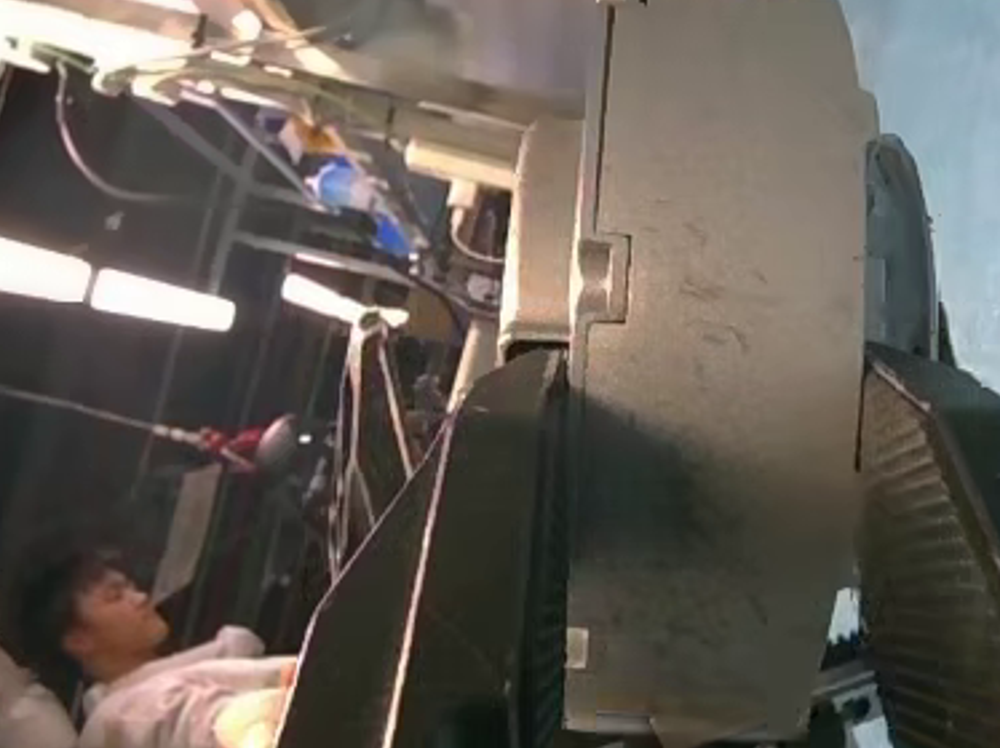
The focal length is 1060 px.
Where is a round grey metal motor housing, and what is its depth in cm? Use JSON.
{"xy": [707, 423], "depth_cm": 9.1}
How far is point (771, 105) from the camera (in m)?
0.100
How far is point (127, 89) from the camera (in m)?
0.927
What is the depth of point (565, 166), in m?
0.112
